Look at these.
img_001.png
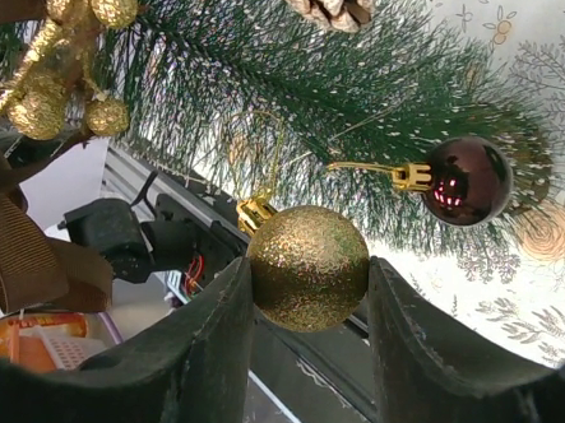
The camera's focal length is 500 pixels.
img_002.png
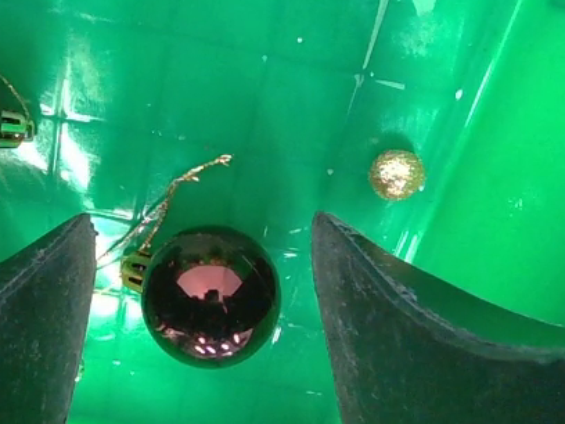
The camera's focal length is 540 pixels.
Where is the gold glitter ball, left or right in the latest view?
right
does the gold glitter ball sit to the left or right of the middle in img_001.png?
left
